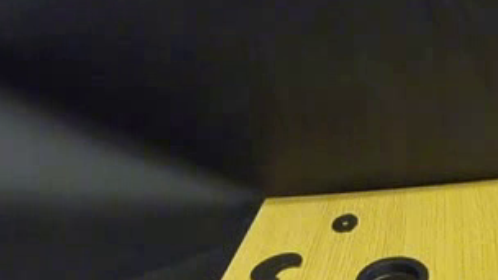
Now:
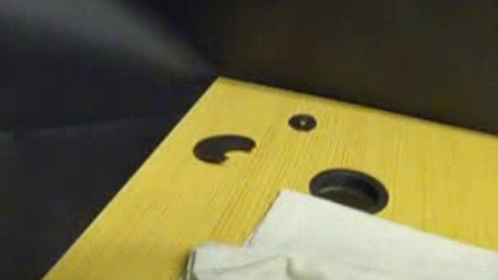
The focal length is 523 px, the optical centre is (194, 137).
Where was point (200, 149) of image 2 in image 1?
[256, 275]
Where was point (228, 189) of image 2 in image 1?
out of view
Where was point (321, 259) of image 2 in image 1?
out of view
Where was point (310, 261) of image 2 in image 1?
out of view
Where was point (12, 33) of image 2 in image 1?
[73, 208]
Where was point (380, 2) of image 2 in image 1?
[371, 101]
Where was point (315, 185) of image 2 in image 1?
out of view
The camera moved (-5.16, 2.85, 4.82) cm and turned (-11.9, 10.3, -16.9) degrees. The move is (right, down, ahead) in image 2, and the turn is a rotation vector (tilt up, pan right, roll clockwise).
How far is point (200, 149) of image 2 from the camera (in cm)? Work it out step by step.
Same point in image 1: (256, 275)
Lens distortion: too large to triangulate
Estimated depth ≈ 37.6 cm
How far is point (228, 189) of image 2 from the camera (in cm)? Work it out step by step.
Same point in image 1: out of view, so can't triangulate
Estimated depth ≈ 34.0 cm
